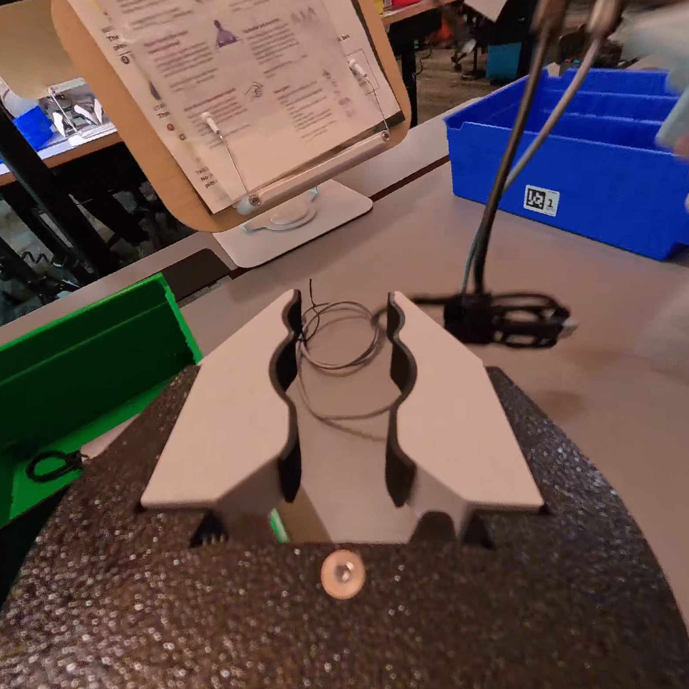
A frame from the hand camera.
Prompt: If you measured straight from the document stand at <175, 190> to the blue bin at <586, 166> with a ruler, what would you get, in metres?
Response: 0.406 metres

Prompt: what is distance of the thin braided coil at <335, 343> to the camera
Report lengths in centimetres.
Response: 35.5 centimetres

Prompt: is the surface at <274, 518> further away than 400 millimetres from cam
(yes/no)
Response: No

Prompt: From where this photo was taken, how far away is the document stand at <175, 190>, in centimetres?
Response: 34.7 centimetres

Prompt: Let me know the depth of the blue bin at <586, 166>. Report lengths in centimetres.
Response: 33.9 centimetres

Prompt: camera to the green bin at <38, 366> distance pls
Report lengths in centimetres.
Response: 29.6 centimetres

